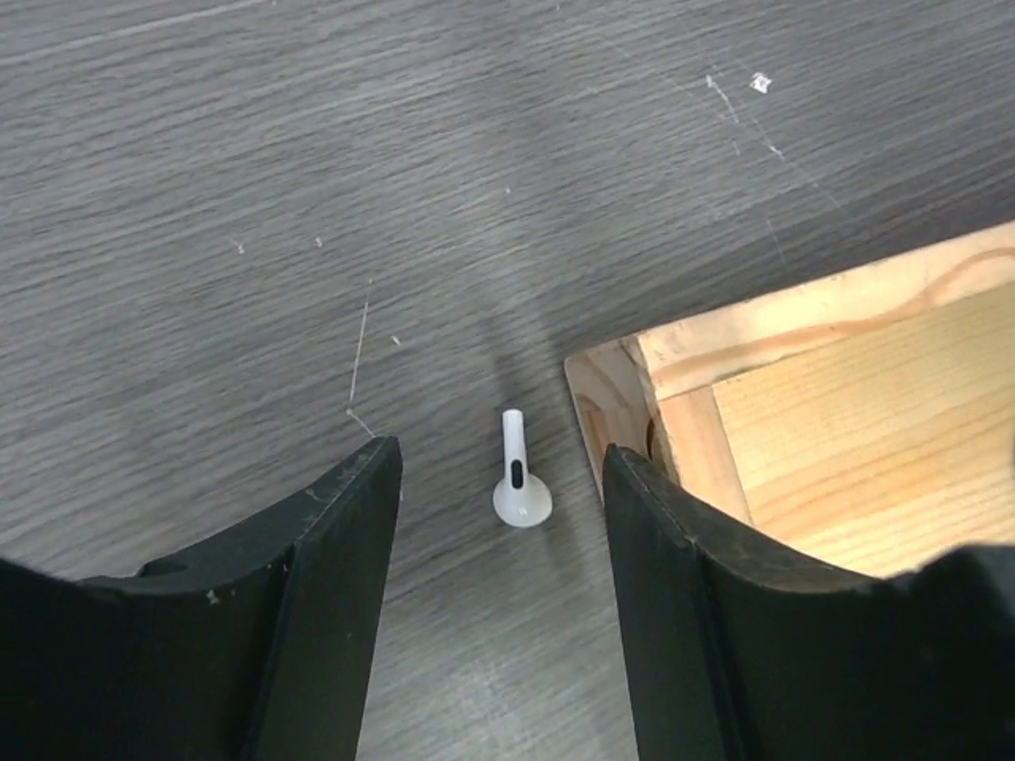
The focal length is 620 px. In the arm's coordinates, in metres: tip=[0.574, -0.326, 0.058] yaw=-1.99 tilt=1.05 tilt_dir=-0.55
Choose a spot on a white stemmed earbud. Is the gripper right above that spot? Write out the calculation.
White stemmed earbud: at (520, 479)
Going straight down, the gripper lands at: (479, 456)
Gap right in the picture ≈ 0.010 m
Gap up in the picture ≈ -0.005 m
Picture right, in the arm's axes = (cos(yaw), sin(yaw)) = (cos(-1.99), sin(-1.99)) = (-0.407, -0.913)
Picture up, in the arm's axes = (-sin(yaw), cos(yaw)) = (0.913, -0.407)
Move = gap right × picture right + gap up × picture up = 0.010 × (-0.407, -0.913) + (-0.005) × (0.913, -0.407) = (-0.009, -0.007) m
Goal = tip + move = (0.574, -0.326) + (-0.009, -0.007) = (0.565, -0.333) m
Distance to move = √((-0.009)² + (-0.007)²) = 0.011 m
Lined up (within 0.02 m)? 0.011 < 0.02, so yes
